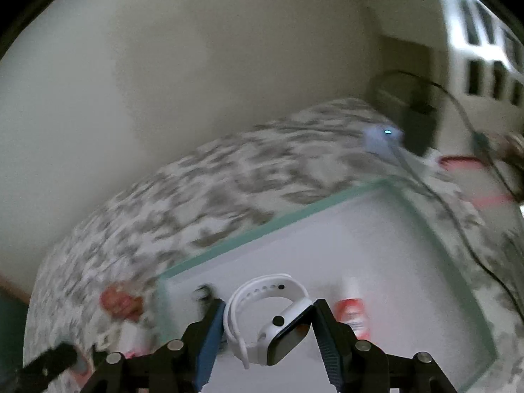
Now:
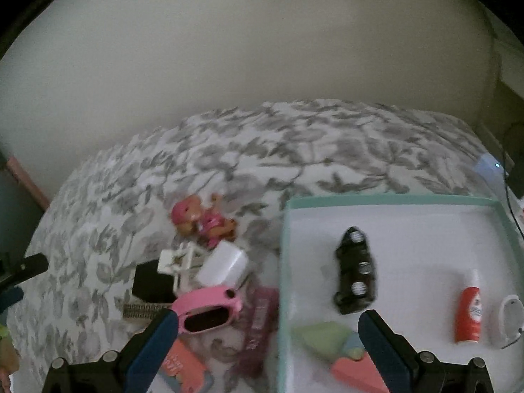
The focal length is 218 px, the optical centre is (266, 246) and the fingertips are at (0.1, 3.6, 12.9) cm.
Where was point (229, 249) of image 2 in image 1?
[128, 326]
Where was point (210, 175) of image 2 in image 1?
[121, 261]
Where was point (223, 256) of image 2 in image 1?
[126, 332]
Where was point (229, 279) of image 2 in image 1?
[134, 347]
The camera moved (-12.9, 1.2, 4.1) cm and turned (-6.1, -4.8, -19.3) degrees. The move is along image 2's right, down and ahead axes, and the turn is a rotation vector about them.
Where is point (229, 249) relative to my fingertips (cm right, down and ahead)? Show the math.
Match in image 1: (128, 326)
Lens distortion: too large to triangulate
Depth: about 18.0 cm
Right of the camera = (x - centre x) * depth / focal length = (229 - 266) * 18.0 / 218 = -3.1 cm
Down from the camera = (y - centre y) * depth / focal length = (249 - 246) * 18.0 / 218 = 0.2 cm
Offset = (right, down, depth) - fingertips = (-3.1, 0.2, 18.0) - (0.1, 3.6, 12.9) = (-3.2, -3.4, 5.1) cm
Is that point where the fingertips would close? no
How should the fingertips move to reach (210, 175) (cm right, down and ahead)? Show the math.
Match in image 1: (121, 261)
Lens distortion: too large to triangulate
Depth: about 27.8 cm
Right of the camera: about -7.6 cm
Down from the camera: about -9.6 cm
Offset = (right, down, depth) - fingertips = (-7.6, -9.6, 27.8) - (0.1, 3.6, 12.9) = (-7.7, -13.2, 14.9) cm
Is that point where the fingertips would close? no
